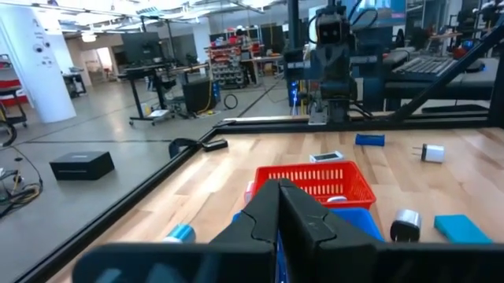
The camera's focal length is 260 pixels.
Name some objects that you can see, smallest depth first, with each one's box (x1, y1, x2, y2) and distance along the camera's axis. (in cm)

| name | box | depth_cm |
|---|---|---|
| silver and black cylinder | [390, 209, 421, 242] | 29.5 |
| red plastic basket | [252, 161, 376, 210] | 40.8 |
| white power adapter | [415, 144, 445, 164] | 47.4 |
| white rectangular device | [309, 151, 344, 163] | 52.1 |
| blue cylindrical object | [355, 134, 385, 146] | 57.6 |
| computer keyboard | [387, 57, 456, 82] | 89.9 |
| black box | [50, 152, 115, 180] | 251.0 |
| black monitor | [121, 32, 163, 64] | 346.4 |
| black box | [182, 79, 217, 113] | 422.4 |

